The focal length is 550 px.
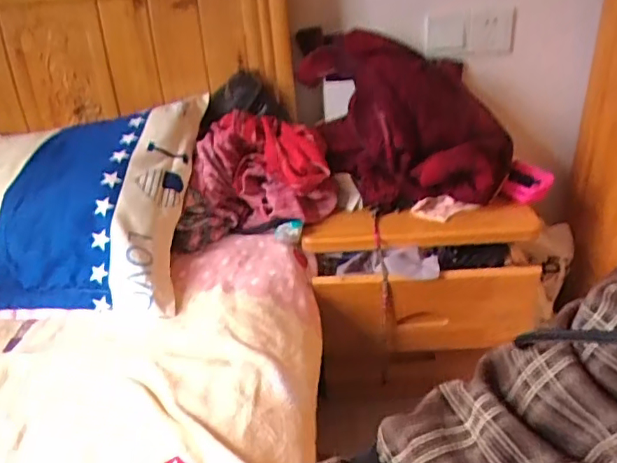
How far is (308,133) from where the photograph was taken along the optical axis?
1.000 m

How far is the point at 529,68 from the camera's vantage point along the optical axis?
1.344 meters

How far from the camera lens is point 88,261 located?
859 mm

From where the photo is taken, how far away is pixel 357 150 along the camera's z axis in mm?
1023

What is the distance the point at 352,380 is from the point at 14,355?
0.643 metres

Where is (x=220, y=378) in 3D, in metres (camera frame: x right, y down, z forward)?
(-0.114, 0.190, 0.713)

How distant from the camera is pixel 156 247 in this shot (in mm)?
859

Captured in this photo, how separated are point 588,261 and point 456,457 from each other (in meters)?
0.991

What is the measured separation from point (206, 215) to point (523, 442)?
0.745 m

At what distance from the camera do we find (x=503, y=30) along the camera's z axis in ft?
3.964

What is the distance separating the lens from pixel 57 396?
0.702 metres

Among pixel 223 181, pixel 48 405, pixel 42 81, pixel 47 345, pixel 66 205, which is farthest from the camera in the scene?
pixel 42 81

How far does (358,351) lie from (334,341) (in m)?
0.067

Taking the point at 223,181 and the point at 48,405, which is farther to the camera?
the point at 223,181

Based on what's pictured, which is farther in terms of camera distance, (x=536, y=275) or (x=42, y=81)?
(x=42, y=81)

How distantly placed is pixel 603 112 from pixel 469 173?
1.172 ft

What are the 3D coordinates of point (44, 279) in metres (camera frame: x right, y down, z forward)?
(-0.405, 0.074, 0.843)

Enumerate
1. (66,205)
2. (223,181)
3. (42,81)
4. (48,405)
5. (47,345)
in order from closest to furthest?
(48,405) < (47,345) < (66,205) < (223,181) < (42,81)

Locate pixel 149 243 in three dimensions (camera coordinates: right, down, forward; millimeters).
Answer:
(-247, 18, 853)

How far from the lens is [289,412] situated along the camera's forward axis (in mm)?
692

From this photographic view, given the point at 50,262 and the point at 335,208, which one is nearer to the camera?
the point at 50,262

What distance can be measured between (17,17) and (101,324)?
0.622m

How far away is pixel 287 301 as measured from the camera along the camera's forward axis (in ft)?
2.888
